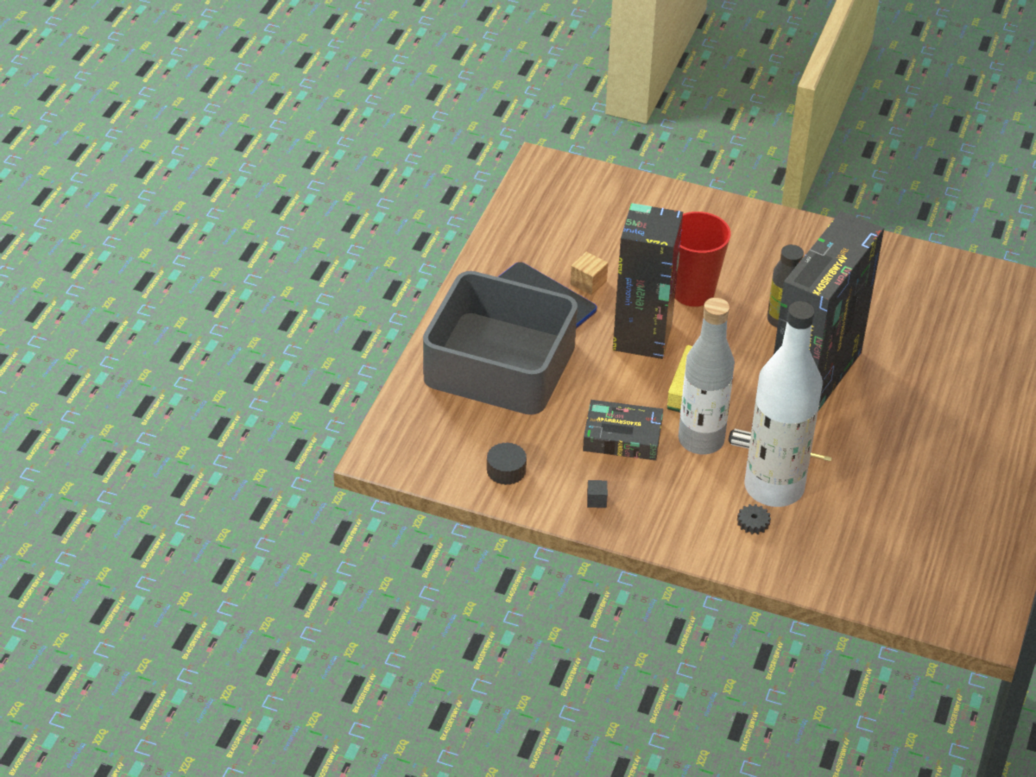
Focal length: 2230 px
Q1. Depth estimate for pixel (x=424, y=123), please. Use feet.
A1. Looks like 15.7 feet.

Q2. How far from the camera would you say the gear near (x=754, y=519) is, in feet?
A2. Maybe 9.0 feet.

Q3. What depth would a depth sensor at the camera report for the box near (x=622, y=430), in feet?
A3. Estimated at 9.3 feet.

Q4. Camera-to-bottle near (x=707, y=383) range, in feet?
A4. It's about 9.1 feet away.

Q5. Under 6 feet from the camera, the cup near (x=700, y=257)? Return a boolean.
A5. False

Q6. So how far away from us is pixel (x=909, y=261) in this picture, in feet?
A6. Pixel (x=909, y=261) sits about 10.2 feet away.

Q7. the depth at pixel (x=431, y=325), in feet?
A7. I'd estimate 9.5 feet.

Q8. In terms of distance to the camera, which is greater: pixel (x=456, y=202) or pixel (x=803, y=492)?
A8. I think pixel (x=456, y=202).

